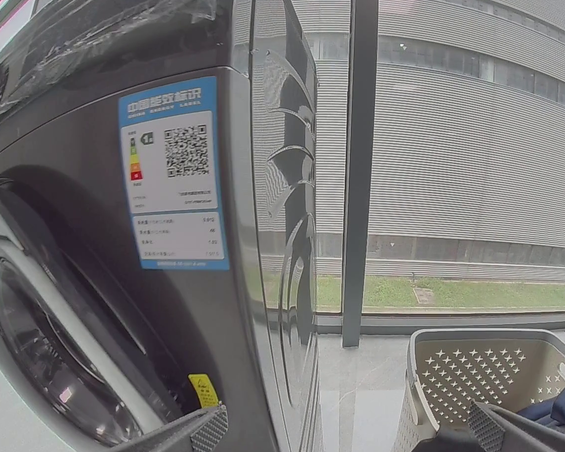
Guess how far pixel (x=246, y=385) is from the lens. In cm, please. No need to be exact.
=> 19 centimeters
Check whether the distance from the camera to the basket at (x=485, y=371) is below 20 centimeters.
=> No
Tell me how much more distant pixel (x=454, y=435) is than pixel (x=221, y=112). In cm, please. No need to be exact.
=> 6 centimeters
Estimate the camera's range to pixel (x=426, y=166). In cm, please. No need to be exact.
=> 83 centimeters
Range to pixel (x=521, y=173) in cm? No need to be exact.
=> 73 centimeters
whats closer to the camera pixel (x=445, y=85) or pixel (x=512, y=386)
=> Pixel (x=512, y=386)
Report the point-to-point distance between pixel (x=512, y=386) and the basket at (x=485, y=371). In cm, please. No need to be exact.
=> 11 centimeters
